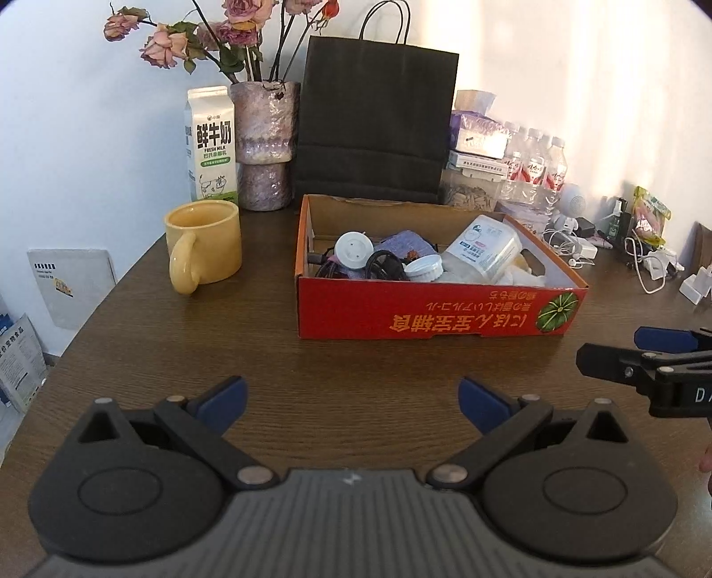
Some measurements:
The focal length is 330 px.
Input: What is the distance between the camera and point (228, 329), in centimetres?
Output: 32.0cm
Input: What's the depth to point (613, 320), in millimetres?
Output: 399mm
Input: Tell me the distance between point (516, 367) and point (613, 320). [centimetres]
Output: 25.5cm
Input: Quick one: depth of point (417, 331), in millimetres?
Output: 323mm
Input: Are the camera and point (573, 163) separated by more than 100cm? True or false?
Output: false
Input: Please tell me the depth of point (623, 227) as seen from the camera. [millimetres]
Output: 654mm
